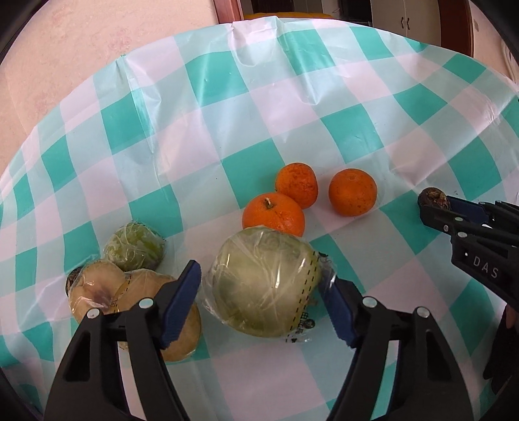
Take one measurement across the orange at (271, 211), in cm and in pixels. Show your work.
Real size ≈ 4.2 cm
Edge pixels: (245, 208), (304, 216)
Size in the image = √((304 - 245)² + (216 - 208)²) = 60 px
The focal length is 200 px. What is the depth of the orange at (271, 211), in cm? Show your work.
Depth = focal length · real size / size in the image = 200 · 4.2 / 60 = 14.0 cm
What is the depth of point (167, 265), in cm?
15.5
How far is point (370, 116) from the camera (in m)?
0.181
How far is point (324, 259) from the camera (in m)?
0.100
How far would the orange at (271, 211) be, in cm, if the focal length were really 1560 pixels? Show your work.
Depth = focal length · real size / size in the image = 1560 · 4.2 / 60 = 109.2 cm
